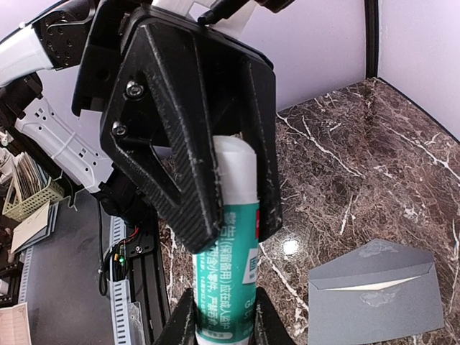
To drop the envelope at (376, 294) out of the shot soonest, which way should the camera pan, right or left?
Left.
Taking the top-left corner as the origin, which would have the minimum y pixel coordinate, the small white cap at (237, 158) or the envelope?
The small white cap.
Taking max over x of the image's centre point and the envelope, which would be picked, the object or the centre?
The object.
